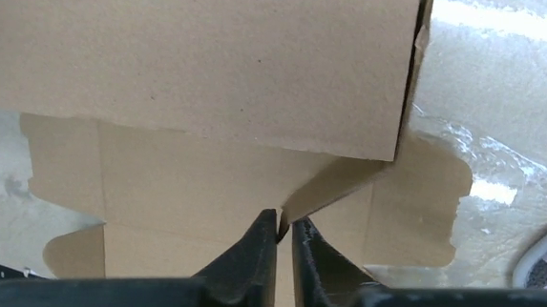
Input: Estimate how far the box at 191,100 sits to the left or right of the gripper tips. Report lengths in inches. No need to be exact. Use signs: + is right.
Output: -1
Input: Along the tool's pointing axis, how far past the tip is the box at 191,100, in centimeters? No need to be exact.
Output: 1
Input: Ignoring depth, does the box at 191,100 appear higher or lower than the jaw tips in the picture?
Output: higher
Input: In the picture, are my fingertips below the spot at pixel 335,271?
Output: no
